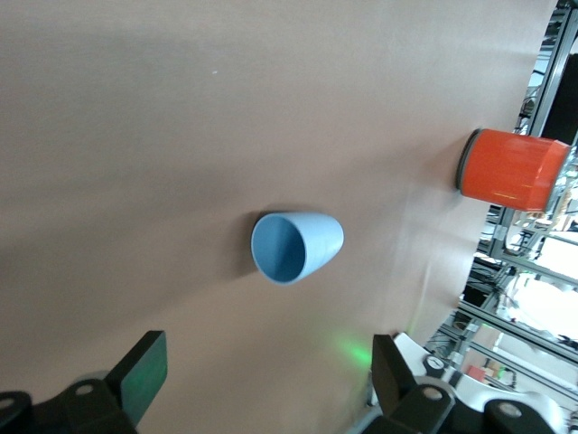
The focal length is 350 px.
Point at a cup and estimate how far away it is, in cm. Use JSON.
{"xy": [295, 246], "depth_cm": 42.7}
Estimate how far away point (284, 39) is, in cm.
34.5
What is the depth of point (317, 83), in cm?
40.1
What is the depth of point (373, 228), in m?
0.629
